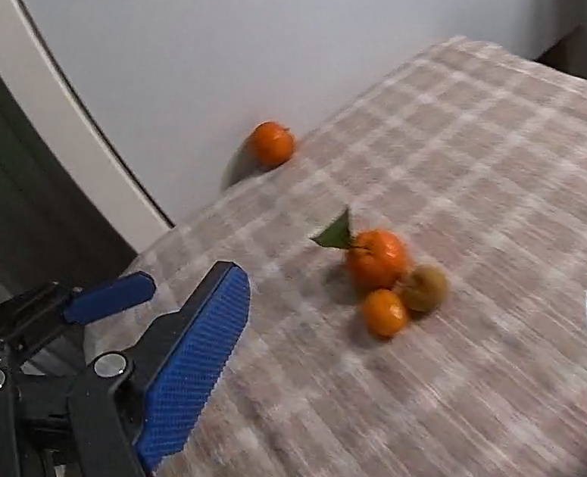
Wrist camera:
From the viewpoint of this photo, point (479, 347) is 23.5cm away.
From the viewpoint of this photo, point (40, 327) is 23.9cm away.
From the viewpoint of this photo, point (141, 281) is 27.1cm away.
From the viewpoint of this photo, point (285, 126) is 43.1cm away.
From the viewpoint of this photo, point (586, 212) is 24.9cm away.
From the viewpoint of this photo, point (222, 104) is 39.2cm away.
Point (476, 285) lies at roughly 25.9cm from the camera.
